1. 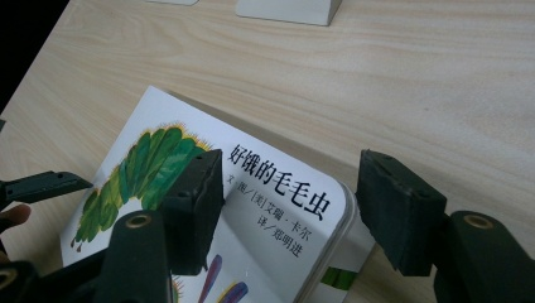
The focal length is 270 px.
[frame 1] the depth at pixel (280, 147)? 155mm
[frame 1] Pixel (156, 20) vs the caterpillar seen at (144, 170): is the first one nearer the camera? no
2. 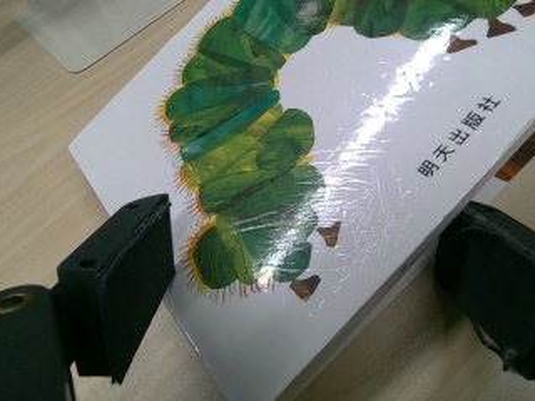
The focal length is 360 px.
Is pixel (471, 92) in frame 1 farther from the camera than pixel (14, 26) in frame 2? no
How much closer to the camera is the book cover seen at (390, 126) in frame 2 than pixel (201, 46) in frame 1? 127mm
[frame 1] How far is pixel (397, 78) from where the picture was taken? 135mm
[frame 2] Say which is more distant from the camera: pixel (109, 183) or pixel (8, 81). pixel (8, 81)
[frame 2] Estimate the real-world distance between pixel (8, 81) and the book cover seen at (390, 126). 239mm
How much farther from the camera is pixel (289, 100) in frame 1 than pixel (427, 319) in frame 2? 70mm
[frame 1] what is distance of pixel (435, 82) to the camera 126mm
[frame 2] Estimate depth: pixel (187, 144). 109mm
